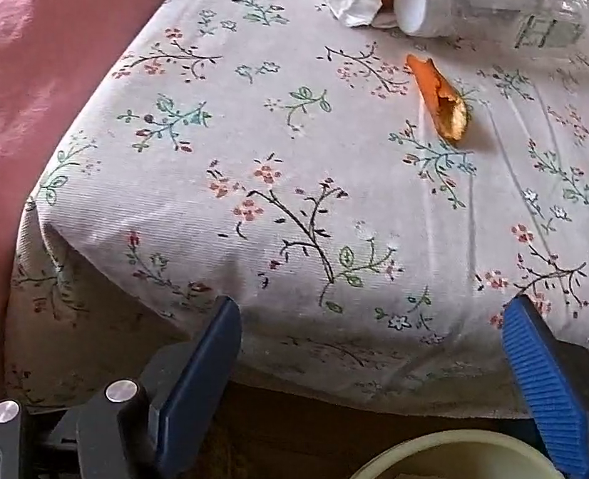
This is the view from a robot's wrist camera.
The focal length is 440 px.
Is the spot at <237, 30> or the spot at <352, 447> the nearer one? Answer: the spot at <237, 30>
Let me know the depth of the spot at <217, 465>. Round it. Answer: 42 cm
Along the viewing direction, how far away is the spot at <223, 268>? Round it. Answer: 17 cm
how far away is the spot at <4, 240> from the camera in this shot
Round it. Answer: 18 cm
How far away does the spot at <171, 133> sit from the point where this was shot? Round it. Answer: 19 cm
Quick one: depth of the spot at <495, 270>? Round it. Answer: 17 cm
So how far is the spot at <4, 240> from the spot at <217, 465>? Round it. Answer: 34 cm
